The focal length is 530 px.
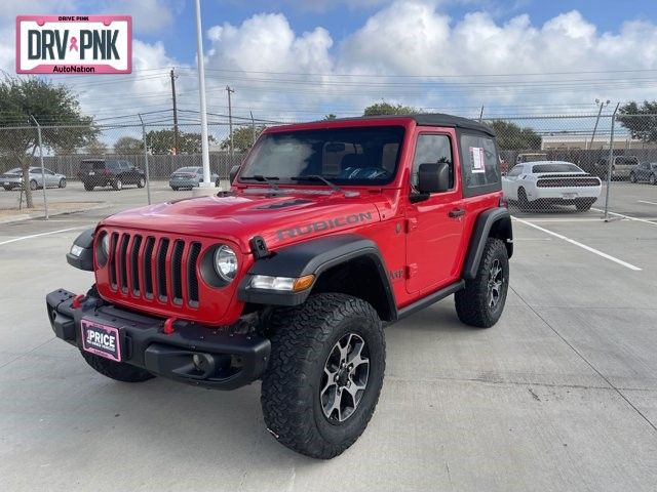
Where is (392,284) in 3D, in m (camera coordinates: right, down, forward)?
(0.41, 0.24, 3.38)

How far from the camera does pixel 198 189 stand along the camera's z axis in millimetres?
12641

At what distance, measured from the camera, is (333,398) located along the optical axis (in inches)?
111

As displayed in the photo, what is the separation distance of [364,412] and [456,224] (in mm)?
1798

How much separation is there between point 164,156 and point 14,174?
8243 millimetres

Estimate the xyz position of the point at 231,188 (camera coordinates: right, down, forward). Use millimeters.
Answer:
(-774, -462, 4258)

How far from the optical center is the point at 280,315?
109 inches

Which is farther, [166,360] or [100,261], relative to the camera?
[100,261]

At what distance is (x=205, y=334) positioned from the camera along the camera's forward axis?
8.41 feet

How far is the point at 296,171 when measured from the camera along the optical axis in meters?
3.95

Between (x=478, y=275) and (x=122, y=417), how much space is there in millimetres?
2970

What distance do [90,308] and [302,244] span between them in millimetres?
1324

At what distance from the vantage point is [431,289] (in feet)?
12.9

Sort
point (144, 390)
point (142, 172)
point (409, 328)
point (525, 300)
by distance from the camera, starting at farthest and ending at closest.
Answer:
point (142, 172)
point (525, 300)
point (409, 328)
point (144, 390)

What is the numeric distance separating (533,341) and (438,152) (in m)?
1.85

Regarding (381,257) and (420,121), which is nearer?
(381,257)

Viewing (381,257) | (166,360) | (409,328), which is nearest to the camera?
(166,360)

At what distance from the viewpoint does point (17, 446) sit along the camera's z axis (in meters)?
3.01

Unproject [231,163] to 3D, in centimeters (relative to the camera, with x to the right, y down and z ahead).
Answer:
(-412, -351, 2269)

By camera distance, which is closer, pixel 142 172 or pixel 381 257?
pixel 381 257

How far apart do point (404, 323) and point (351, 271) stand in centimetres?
206

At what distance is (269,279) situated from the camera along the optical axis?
8.18 ft

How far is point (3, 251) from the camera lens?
9164 millimetres
